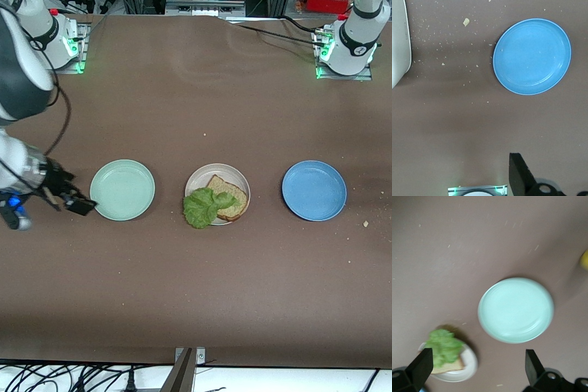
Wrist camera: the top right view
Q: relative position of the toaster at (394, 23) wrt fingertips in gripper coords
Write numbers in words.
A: left: twelve centimetres, then up: fourteen centimetres, then forward: twenty-six centimetres
